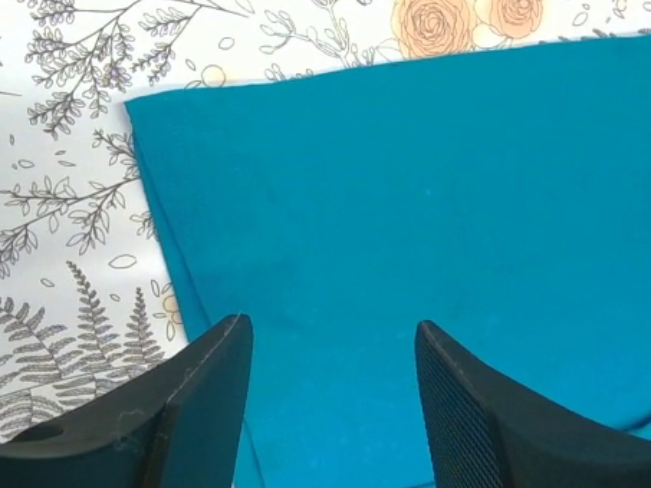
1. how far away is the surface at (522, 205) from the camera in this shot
0.270 m
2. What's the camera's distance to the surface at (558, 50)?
0.259 m
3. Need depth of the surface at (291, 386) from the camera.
0.256 m
